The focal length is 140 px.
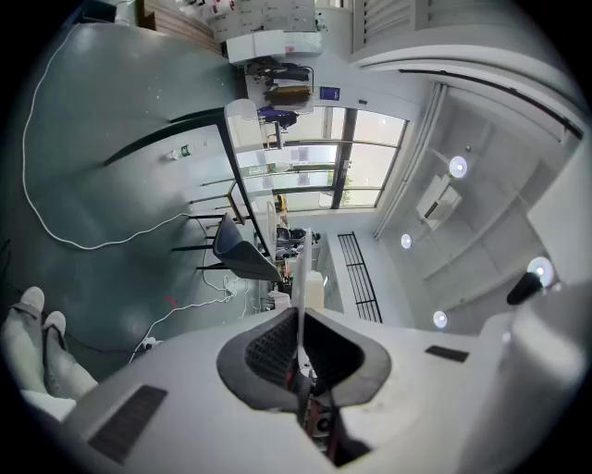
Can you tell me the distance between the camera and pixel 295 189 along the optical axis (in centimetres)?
475.5

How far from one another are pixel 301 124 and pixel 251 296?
4.323 meters

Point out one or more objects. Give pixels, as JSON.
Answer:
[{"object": "plate", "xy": [302, 278]}]

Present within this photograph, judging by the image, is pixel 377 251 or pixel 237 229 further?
pixel 377 251

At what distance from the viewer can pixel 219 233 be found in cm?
89.7

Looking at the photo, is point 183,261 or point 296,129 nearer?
point 183,261

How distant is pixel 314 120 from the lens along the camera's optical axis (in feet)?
10.142

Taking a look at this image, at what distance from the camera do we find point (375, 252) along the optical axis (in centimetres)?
562.5

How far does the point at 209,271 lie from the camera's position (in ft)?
4.372

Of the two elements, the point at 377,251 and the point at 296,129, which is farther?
the point at 377,251

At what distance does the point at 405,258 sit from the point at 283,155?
6140mm

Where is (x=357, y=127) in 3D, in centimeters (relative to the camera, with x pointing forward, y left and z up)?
(318.8, -169.8, 316.3)

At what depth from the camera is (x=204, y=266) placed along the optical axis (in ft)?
4.090

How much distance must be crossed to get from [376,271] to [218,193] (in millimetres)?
5793

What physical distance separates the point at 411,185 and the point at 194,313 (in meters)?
6.241

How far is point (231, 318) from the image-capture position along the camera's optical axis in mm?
1605

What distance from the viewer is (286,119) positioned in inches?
103.80

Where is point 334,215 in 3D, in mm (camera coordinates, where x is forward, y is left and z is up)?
(5375, -1444, 916)
